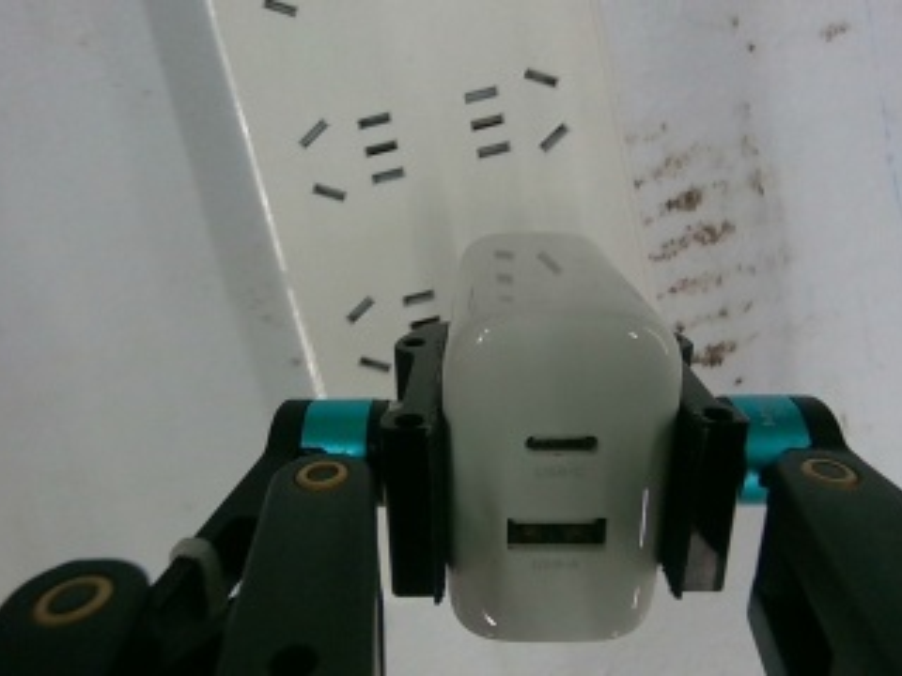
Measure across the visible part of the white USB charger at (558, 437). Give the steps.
True span ≈ 2.8 cm
Endpoints: (449, 437), (669, 437)
Span in the image = 669 - 449 = 220 px
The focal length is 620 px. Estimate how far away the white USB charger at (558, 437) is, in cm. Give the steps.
Depth = focal length × true span / span in the image = 620 × 2.8 / 220 = 7.9 cm
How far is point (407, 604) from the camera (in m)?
0.189
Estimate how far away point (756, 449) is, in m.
0.082
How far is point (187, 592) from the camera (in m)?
0.063
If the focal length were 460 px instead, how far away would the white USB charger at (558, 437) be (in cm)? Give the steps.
Depth = focal length × true span / span in the image = 460 × 2.8 / 220 = 5.9 cm
